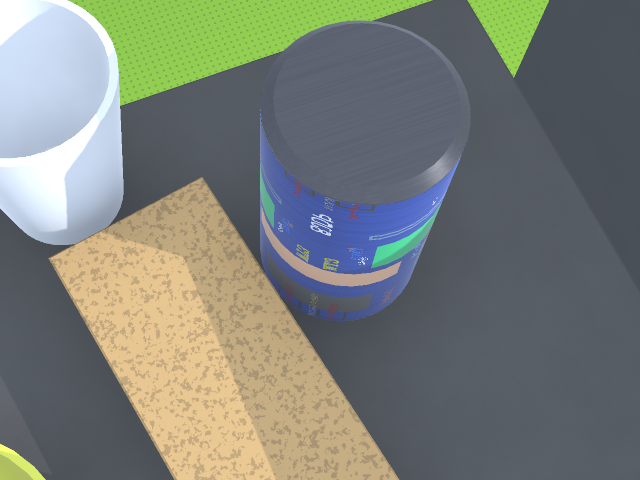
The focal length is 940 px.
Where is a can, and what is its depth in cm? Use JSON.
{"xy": [355, 164], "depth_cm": 28.1}
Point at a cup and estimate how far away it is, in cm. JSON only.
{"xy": [49, 111], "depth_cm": 38.8}
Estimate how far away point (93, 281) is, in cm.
35.9
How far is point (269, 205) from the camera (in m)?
0.324
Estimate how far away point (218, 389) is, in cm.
34.6
